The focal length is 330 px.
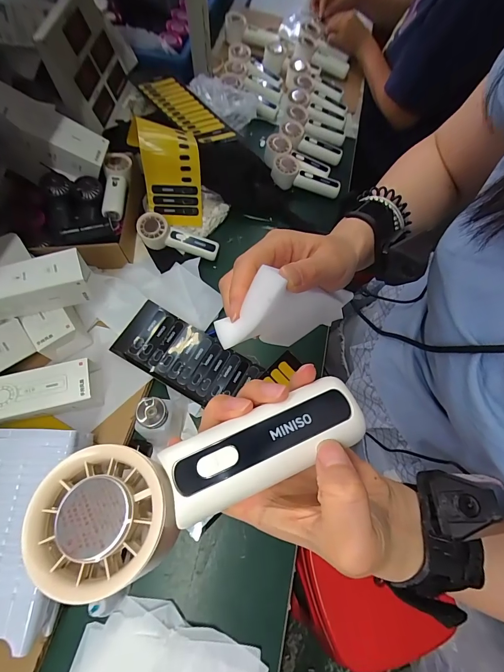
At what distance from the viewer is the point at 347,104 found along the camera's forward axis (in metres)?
0.864

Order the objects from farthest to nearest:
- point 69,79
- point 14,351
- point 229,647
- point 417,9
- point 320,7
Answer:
point 320,7 > point 417,9 > point 69,79 > point 14,351 > point 229,647

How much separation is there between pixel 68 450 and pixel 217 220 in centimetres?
50.8

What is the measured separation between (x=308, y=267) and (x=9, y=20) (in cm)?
81.4

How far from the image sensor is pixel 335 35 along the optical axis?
36.32 inches

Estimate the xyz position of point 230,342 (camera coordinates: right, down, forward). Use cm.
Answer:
(-1.4, 0.4, 21.3)

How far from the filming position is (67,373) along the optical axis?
0.495 metres

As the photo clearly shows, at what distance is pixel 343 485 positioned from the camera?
5.46 inches

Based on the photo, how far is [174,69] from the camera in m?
0.891

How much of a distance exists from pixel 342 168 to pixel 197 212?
36.5cm

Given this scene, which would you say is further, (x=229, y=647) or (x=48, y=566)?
(x=229, y=647)

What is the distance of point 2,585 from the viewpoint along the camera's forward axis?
0.383m

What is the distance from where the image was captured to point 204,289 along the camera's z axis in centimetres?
62.4

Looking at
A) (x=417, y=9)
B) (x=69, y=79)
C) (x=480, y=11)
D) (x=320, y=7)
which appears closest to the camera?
(x=69, y=79)

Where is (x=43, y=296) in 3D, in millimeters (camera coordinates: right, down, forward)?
(-307, -58, 491)

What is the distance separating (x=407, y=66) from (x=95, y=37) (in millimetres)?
675

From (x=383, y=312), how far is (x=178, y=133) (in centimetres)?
51.2

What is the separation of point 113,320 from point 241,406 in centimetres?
48.2

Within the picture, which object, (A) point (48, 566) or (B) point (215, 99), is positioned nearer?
(A) point (48, 566)

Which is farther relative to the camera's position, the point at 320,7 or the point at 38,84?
the point at 320,7

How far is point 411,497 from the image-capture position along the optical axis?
21.7 centimetres

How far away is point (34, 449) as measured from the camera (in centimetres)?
43.5

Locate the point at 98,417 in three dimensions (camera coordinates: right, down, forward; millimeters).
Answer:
(-244, 130, 530)
